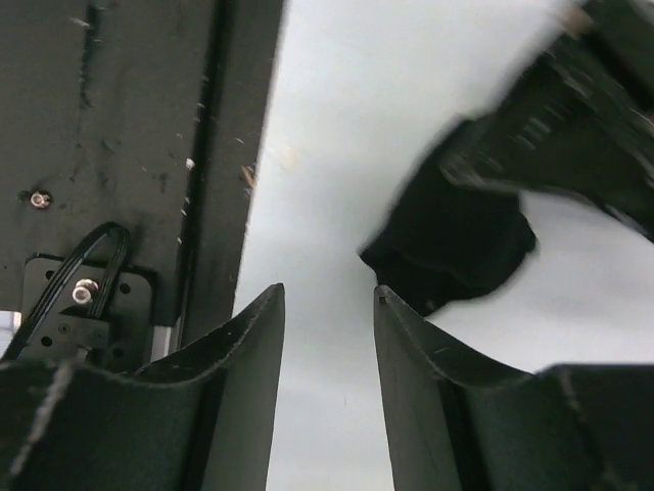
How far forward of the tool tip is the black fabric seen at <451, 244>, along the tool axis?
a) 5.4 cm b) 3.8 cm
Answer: a)
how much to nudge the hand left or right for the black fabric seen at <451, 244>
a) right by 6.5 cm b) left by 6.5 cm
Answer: a)
